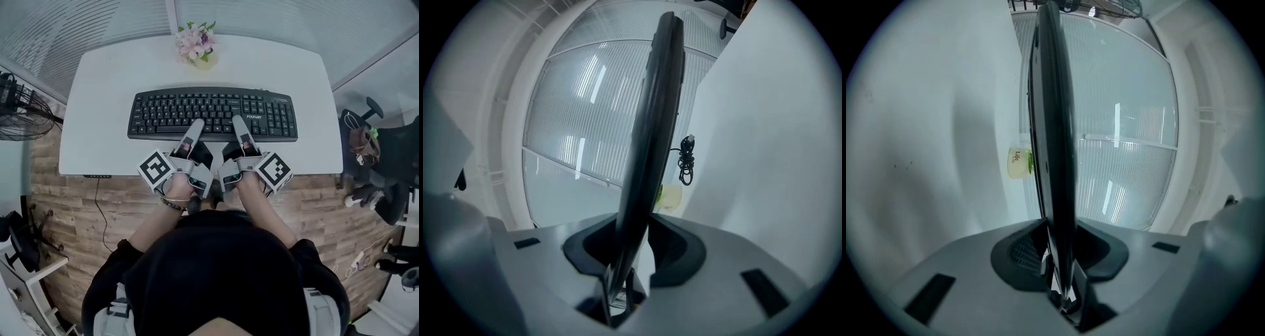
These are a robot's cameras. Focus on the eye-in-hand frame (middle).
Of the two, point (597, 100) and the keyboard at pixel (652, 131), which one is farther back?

point (597, 100)

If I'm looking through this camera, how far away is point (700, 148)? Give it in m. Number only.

0.317

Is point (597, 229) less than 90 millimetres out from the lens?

yes

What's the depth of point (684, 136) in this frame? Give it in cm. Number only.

51.4

